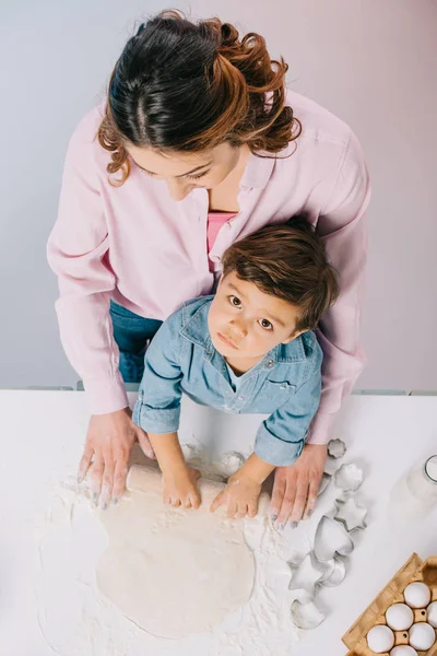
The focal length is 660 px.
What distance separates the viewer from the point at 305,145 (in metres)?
0.78

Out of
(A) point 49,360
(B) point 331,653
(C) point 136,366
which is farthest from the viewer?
(A) point 49,360

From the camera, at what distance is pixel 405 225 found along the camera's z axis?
1.89m

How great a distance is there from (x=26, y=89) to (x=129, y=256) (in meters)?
1.16

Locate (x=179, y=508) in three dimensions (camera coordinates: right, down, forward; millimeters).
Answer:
(-58, 271, 986)

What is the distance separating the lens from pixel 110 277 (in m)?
0.93

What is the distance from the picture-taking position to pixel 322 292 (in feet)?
2.79

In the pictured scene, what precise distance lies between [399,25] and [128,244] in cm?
159

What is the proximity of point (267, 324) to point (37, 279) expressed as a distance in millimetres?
1092

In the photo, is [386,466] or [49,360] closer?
[386,466]

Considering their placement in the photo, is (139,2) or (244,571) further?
(139,2)

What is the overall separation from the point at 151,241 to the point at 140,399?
0.25m

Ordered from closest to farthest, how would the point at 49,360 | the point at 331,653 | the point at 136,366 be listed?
the point at 331,653 < the point at 136,366 < the point at 49,360

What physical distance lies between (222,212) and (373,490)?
499mm

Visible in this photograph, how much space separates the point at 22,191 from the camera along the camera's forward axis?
1804 mm

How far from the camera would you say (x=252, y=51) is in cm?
65

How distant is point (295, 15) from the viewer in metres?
1.97

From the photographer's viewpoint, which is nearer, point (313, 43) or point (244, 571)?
point (244, 571)

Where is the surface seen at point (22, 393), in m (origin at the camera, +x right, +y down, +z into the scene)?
(-0.31, 0.10, 1.05)

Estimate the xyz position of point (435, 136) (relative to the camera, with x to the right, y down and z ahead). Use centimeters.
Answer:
(65, -57, 197)

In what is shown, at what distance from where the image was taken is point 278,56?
1.90 meters

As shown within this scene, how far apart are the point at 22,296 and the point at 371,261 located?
0.97 m

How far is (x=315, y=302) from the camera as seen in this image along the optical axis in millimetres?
850
